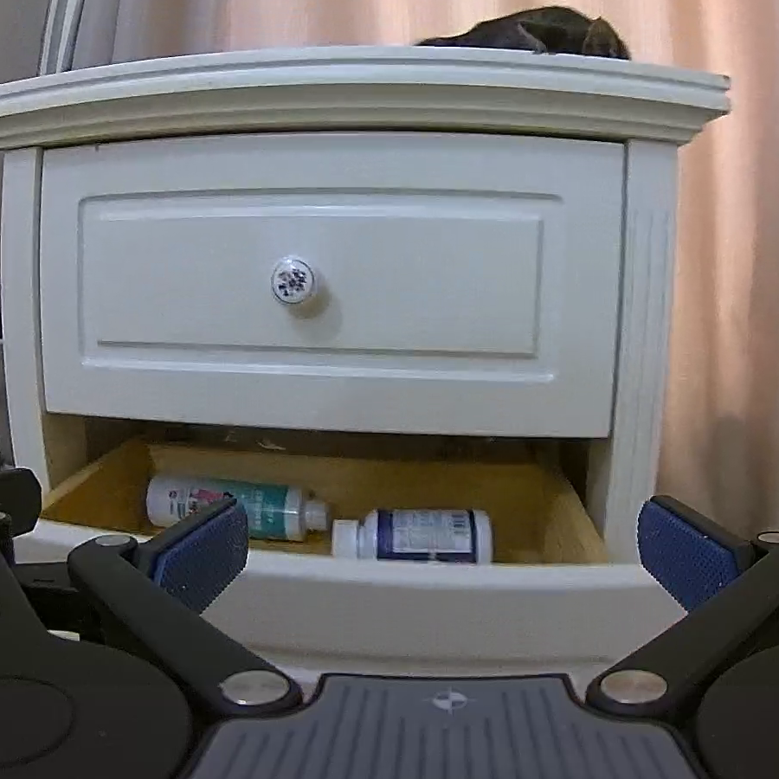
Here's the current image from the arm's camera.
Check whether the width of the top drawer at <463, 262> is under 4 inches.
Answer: no
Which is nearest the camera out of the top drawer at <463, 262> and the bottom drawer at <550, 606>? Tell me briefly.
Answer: Looks like the bottom drawer.
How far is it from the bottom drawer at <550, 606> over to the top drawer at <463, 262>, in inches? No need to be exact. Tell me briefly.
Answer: Roughly 9 inches in a straight line.
